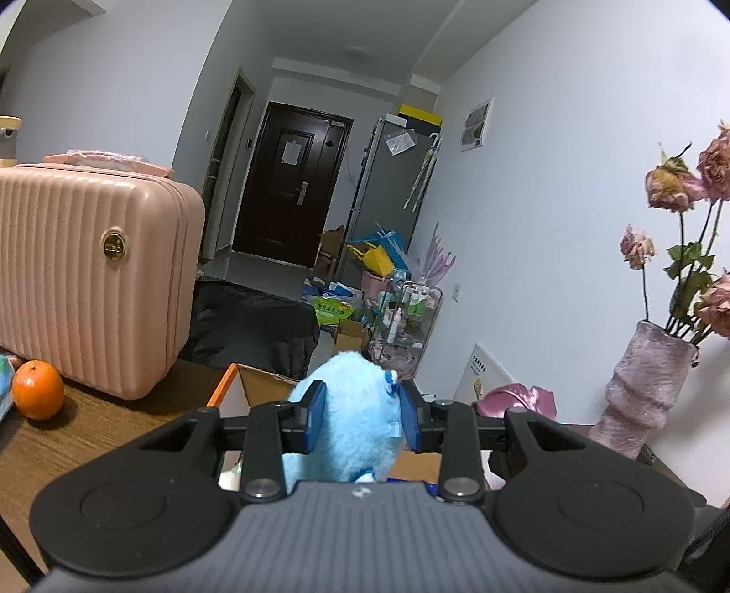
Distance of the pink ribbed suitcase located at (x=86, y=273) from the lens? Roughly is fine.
24 centimetres from the camera.
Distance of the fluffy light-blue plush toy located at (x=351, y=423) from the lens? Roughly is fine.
13 centimetres from the camera.
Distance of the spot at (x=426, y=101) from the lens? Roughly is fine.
309 centimetres from the camera.
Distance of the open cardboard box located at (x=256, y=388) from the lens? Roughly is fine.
35 centimetres from the camera.
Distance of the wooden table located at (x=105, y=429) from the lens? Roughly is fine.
25 centimetres from the camera.
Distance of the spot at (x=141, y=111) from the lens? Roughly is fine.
188 centimetres from the camera.
